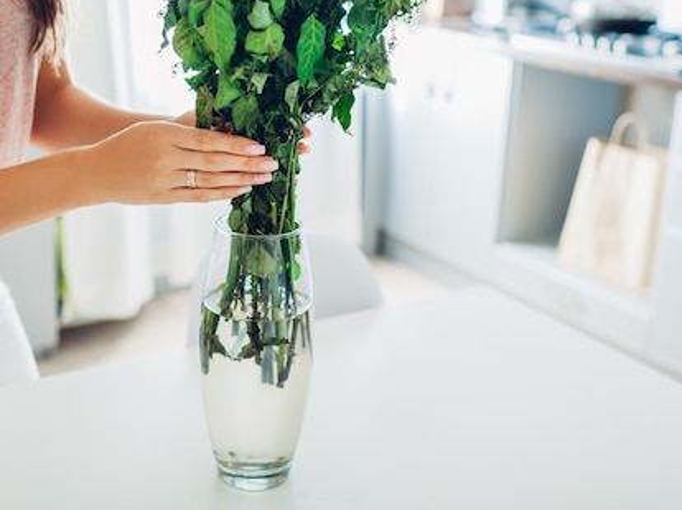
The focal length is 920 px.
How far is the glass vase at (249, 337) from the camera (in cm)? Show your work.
Edges: (257, 235), (251, 489)
Real size ≈ 22.7 cm
Size in the image = √((257 - 251)² + (489 - 235)²) = 254 px
Distance from the camera = focal length × real size / size in the image = 920 × 22.7 / 254 = 82.2 cm
